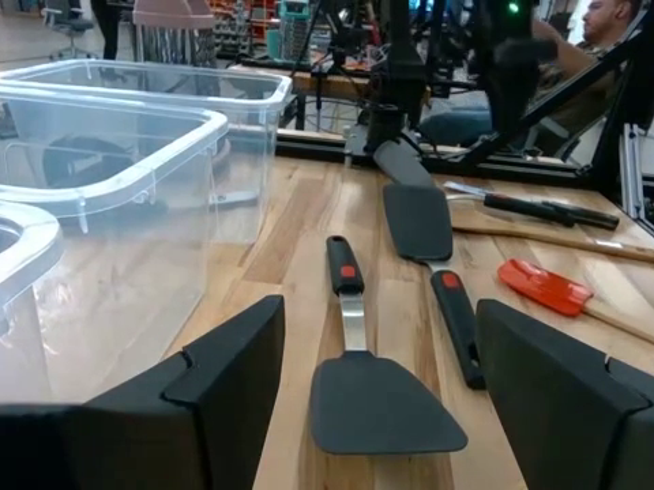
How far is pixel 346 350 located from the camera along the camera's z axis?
0.333 meters

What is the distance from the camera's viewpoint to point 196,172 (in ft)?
1.023

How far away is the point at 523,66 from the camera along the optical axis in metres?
0.439

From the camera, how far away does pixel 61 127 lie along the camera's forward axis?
1.259 ft

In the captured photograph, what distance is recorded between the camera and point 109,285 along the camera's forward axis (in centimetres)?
24.2

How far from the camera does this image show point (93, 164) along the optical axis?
15.49 inches

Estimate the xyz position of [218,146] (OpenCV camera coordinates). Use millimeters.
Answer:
(-97, -89, 402)

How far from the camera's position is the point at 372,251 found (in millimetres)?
481

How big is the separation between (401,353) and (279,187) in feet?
1.174

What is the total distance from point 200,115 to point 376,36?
449mm

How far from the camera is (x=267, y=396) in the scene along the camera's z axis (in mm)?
82

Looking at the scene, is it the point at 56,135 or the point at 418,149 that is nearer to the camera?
the point at 56,135

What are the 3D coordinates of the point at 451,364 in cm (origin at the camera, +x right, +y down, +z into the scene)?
(9.5, 9.0, 32.9)

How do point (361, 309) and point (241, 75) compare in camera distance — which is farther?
point (241, 75)

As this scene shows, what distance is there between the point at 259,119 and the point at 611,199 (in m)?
0.613

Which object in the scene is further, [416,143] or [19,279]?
[416,143]

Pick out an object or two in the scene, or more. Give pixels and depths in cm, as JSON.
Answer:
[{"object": "black turner", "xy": [383, 400], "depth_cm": 25.3}]

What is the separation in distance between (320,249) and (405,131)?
1.187 ft
